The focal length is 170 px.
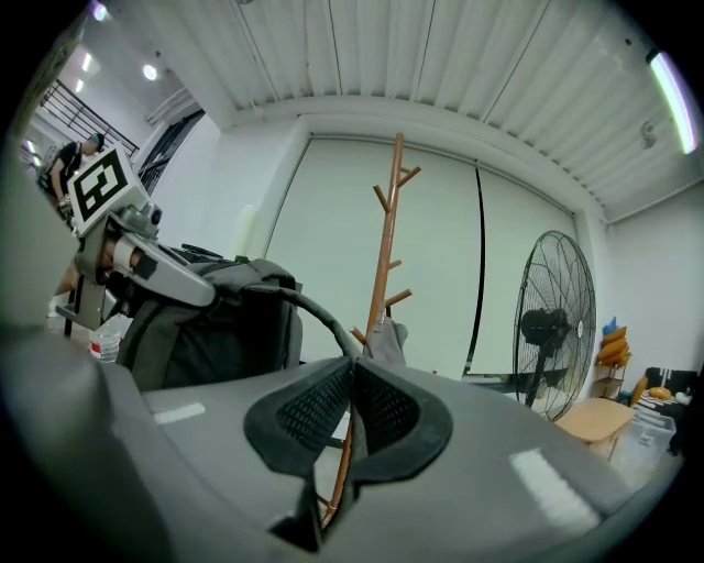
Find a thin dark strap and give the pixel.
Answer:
(323, 312)

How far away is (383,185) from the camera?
128.3cm

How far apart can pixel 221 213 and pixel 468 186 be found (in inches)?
85.37

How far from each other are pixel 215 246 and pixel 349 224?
42.00 inches

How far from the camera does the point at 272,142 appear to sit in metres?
1.187

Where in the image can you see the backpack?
(209, 324)

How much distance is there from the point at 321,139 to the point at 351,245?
125.4cm

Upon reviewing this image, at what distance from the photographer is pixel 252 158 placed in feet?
3.816

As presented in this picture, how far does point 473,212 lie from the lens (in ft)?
3.970

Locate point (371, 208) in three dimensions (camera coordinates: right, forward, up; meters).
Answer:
(0.134, 1.254, 0.549)

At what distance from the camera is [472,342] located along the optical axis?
1.067 metres

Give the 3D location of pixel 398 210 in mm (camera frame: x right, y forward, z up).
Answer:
(352, 1239, 532)

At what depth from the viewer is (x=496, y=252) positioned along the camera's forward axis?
1.153 metres

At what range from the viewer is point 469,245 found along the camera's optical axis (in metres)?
1.170

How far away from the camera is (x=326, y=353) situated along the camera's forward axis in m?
1.106

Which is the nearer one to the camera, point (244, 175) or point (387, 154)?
point (244, 175)

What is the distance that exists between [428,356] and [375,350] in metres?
0.956

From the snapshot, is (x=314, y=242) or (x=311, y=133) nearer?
(x=314, y=242)
